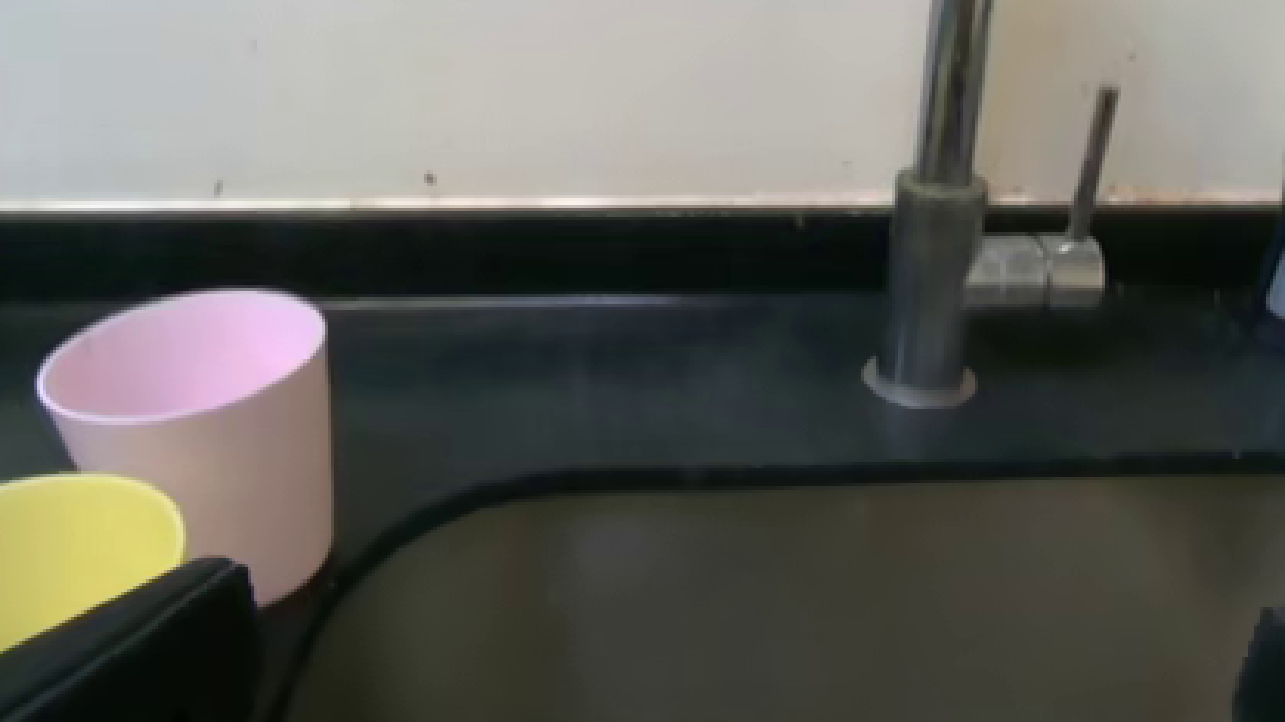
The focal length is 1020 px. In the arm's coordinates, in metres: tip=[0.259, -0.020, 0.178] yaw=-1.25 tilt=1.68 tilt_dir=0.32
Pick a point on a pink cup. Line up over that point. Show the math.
Pink cup: pixel (193, 429)
Spot straight below the gripper: below the picture
Offset right in the picture ≈ -0.158 m
Offset up in the picture ≈ 0.130 m
Picture right, in the arm's axes = (cos(yaw), sin(yaw)) = (cos(-1.25), sin(-1.25)) = (0.315, -0.949)
Picture up, in the arm's axes = (-sin(yaw), cos(yaw)) = (0.949, 0.315)
Move = offset right × picture right + offset up × picture up = -0.158 × (0.315, -0.949) + 0.130 × (0.949, 0.315) = (0.074, 0.191) m
Goal = tip + move = (0.259, -0.020) + (0.074, 0.191) = (0.333, 0.171) m
Length of the move = √(0.074² + 0.191²) = 0.205 m
Lined up before moving (within 0.02 m)? 0.205 ≥ 0.02, so no
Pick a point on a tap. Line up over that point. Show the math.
Tap: pixel (955, 57)
Spot straight below the gripper: below the picture
Offset right in the picture ≈ 0.052 m
Offset up in the picture ≈ 0.296 m
Picture right, in the arm's axes = (cos(yaw), sin(yaw)) = (cos(-1.25), sin(-1.25)) = (0.315, -0.949)
Picture up, in the arm's axes = (-sin(yaw), cos(yaw)) = (0.949, 0.315)
Move = offset right × picture right + offset up × picture up = 0.052 × (0.315, -0.949) + 0.296 × (0.949, 0.315) = (0.297, 0.044) m
Goal = tip + move = (0.259, -0.020) + (0.297, 0.044) = (0.556, 0.024) m
Length of the move = √(0.297² + 0.044²) = 0.300 m
Lined up before moving (within 0.02 m)? 0.300 ≥ 0.02, so no
